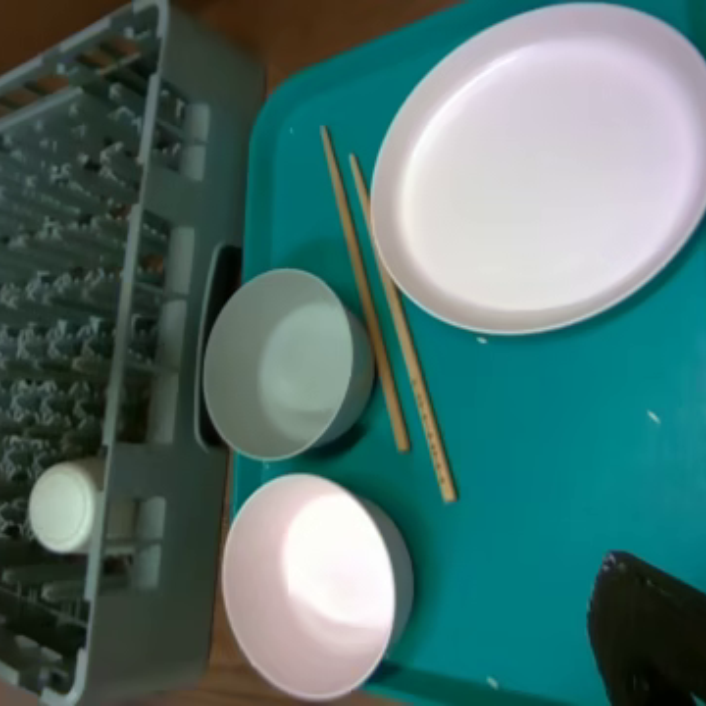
1. Which one's closer to the fingers, the plate at [552, 150] or the teal tray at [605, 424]? Answer in a sentence.
Closer one's the teal tray.
2. Robot, is the bowl at [316, 559] under 10 centimeters from your finger tips? Yes or no?
no
